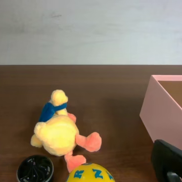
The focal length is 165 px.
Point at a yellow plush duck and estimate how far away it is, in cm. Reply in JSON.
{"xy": [57, 132], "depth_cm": 25.7}
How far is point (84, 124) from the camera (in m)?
0.348
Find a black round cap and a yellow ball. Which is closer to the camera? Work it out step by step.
Black round cap: at (35, 169), depth ≈ 23.1 cm
Yellow ball: at (90, 173), depth ≈ 18.8 cm
Depths: 18.8 < 23.1
Answer: yellow ball
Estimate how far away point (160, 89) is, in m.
0.289
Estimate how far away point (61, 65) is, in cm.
61.7
